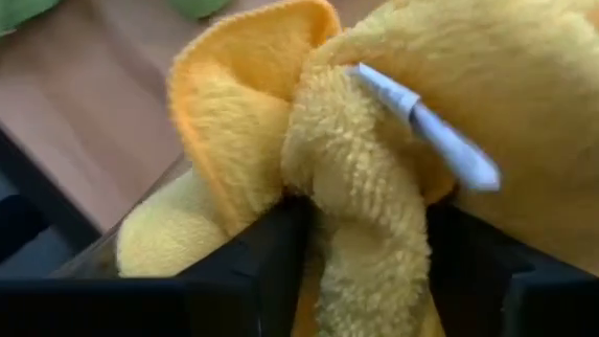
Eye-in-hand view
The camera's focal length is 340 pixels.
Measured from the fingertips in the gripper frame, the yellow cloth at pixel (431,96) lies 0.5 inches to the right, 1.6 inches up and 0.7 inches back.
